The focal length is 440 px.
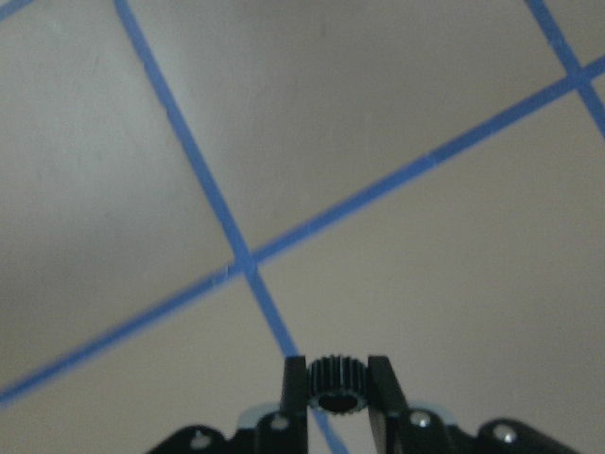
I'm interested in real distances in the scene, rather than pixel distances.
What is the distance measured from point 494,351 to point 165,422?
0.220m

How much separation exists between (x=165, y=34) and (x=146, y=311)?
0.192 m

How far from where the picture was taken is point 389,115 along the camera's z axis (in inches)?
11.32

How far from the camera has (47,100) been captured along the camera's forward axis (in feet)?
1.022

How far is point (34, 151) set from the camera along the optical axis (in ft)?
1.021

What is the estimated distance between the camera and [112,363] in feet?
0.985

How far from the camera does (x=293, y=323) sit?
0.949 ft

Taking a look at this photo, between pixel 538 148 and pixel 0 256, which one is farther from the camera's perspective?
pixel 0 256

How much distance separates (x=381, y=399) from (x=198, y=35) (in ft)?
0.886

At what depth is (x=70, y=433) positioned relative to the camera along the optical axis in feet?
0.990

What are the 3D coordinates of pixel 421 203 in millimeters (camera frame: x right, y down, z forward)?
(75, -15, 284)

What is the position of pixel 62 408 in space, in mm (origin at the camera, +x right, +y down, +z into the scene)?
(-167, 125, 303)

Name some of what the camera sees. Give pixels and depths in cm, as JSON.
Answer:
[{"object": "small black bearing gear", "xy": [332, 386], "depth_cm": 13.8}]

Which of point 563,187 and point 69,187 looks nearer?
point 563,187

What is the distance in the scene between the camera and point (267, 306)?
29.1 centimetres

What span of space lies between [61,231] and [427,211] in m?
0.250

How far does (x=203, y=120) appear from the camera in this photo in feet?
0.984
